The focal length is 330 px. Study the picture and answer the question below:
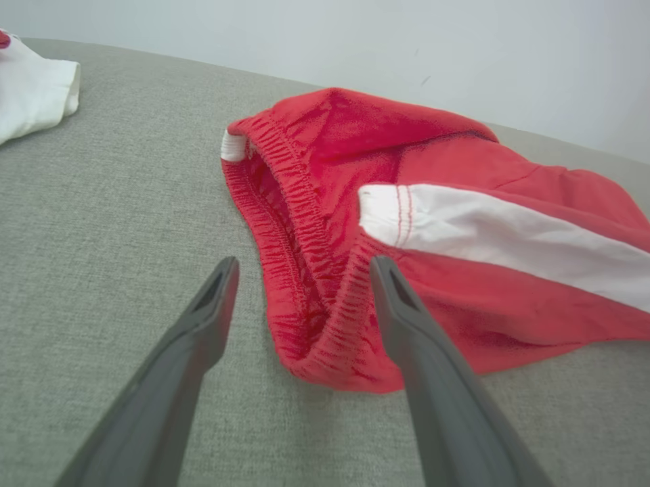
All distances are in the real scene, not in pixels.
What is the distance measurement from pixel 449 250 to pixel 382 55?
50.3 centimetres

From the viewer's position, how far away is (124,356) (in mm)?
123

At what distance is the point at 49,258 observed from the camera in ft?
0.459

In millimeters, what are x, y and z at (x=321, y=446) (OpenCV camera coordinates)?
(-1, 80, 124)

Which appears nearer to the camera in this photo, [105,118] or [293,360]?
[293,360]

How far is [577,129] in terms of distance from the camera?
661 mm

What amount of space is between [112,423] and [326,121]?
0.566ft

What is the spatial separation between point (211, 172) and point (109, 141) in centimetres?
7.3

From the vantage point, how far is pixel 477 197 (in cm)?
13.2

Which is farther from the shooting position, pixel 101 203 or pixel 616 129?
pixel 616 129

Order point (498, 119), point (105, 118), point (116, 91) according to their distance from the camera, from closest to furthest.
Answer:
point (105, 118), point (116, 91), point (498, 119)

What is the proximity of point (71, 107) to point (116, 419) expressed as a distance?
24.8cm

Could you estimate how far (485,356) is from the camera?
167mm

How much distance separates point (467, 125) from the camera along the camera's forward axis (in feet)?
0.791

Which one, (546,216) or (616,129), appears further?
(616,129)

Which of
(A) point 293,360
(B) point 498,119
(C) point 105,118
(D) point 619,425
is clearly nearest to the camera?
(A) point 293,360

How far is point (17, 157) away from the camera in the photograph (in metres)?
0.176

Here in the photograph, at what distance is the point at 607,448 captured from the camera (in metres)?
0.155

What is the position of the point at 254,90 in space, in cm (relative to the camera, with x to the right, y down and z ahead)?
(-6.8, -15.0, 31.9)

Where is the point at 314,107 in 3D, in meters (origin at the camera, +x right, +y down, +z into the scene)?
(-0.006, -0.072, 0.175)

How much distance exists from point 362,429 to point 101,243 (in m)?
0.148

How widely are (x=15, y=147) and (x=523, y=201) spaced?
27.8cm

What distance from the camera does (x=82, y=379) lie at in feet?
0.376
